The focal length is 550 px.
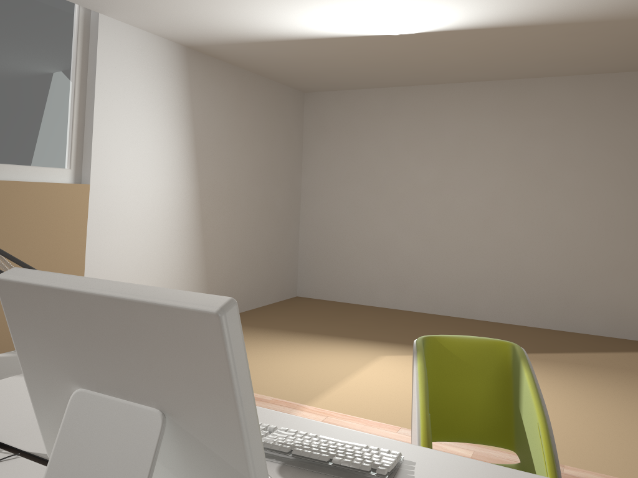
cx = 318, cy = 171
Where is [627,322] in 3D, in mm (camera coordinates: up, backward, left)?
(-1477, -5344, -3002)

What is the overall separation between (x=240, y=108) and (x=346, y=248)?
2.18 m

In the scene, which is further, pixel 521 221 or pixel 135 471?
pixel 521 221

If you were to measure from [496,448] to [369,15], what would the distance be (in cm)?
291

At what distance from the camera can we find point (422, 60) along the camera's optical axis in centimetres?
528

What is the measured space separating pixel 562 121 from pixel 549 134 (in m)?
0.18

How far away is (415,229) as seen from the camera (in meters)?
6.36

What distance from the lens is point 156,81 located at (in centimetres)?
477

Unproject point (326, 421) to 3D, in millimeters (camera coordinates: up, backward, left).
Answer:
(-1417, -3099, -44)

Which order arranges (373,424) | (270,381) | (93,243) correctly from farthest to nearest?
1. (93,243)
2. (270,381)
3. (373,424)

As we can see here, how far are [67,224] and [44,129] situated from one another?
71 centimetres

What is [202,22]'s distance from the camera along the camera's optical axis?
4.36m

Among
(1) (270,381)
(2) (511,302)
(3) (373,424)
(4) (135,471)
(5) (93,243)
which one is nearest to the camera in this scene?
(4) (135,471)

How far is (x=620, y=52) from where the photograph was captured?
189 inches

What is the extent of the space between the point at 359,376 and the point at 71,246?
230 cm

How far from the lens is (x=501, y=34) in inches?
173

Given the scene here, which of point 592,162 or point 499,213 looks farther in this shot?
point 499,213

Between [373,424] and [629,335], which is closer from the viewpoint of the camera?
[373,424]

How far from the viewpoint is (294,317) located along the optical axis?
19.0 feet

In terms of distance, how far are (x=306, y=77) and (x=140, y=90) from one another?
2.15m

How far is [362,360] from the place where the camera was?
4.31 meters

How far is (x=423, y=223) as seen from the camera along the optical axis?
20.8 feet

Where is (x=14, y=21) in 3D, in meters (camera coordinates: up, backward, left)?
(1.02, -3.73, 2.07)
